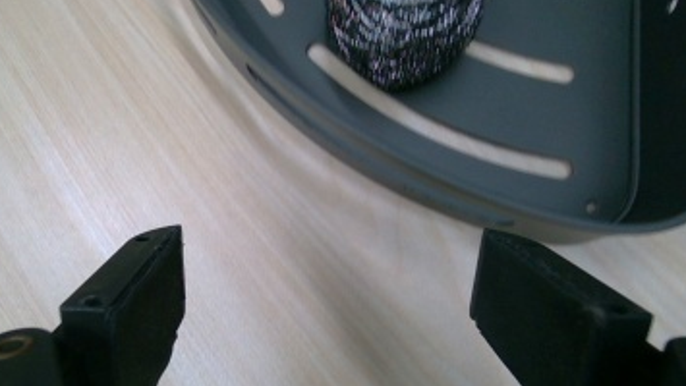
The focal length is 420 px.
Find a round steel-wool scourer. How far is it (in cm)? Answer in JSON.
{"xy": [400, 29], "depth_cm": 14.2}
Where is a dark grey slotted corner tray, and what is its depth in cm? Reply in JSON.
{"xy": [611, 122], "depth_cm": 16.7}
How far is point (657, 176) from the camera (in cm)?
15.0
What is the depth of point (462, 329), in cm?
16.3
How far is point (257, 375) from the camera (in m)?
0.17
